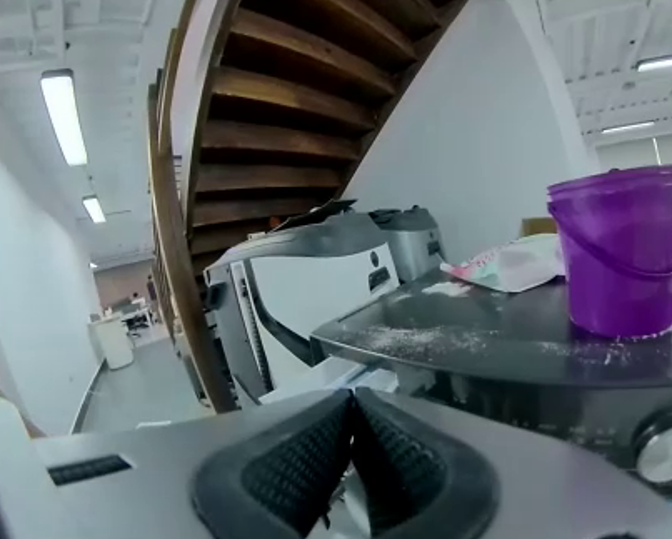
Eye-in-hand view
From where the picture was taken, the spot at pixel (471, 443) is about 5.8 cm away.
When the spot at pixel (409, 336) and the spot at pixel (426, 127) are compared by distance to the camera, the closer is the spot at pixel (409, 336).
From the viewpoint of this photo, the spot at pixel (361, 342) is 34.9 cm away.
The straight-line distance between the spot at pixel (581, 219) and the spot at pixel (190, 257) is 196.6 cm.
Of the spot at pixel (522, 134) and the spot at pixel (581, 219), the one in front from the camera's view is the spot at pixel (581, 219).
